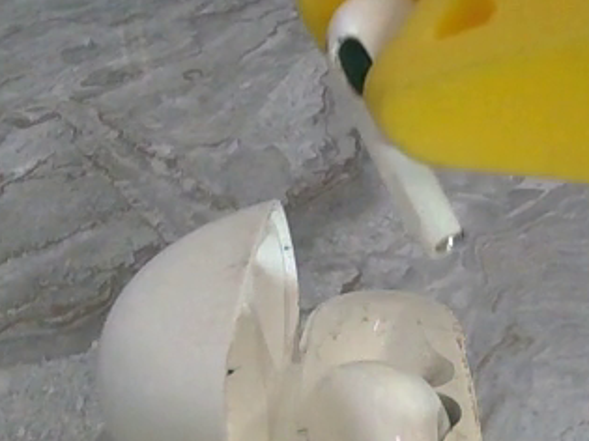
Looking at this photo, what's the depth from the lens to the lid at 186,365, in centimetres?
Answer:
6.5
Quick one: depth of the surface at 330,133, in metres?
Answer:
0.449
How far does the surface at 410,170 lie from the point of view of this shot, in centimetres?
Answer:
8.5
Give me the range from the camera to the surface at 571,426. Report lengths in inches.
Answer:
11.4
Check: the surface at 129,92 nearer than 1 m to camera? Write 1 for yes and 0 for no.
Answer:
1
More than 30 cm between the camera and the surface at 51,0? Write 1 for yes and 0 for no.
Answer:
1
